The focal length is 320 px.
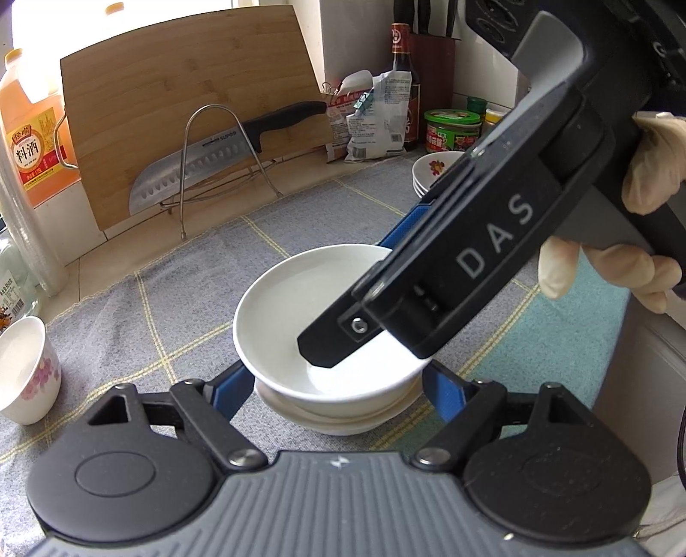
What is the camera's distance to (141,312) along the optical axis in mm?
275

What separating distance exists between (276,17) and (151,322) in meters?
0.455

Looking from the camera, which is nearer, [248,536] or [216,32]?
[248,536]

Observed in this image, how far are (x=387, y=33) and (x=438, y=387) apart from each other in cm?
66.0

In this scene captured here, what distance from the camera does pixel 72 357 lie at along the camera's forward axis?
23.0cm

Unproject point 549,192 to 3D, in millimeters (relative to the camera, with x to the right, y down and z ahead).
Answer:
(42, -19, 52)

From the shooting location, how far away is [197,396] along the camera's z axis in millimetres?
89

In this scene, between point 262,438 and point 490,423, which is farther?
point 262,438

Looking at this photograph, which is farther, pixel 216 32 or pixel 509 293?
pixel 216 32

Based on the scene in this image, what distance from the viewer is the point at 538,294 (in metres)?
0.267

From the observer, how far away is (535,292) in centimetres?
26.9

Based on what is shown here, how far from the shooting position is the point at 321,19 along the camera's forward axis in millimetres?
407

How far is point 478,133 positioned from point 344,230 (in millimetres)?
344

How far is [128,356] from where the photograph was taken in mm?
234

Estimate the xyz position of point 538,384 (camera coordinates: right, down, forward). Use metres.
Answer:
(0.150, 0.074, 0.199)

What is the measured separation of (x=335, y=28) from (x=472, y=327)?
541 mm

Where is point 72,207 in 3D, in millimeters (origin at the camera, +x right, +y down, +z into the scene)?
(-379, -113, 323)

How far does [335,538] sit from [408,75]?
0.575 m

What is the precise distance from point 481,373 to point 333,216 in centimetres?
24.9

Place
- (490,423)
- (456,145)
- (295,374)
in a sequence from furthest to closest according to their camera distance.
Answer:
(456,145) → (295,374) → (490,423)

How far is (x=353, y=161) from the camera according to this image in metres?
0.509

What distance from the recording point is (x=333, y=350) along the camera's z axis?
11.0 centimetres

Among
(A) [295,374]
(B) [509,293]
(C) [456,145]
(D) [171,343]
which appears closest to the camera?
(A) [295,374]
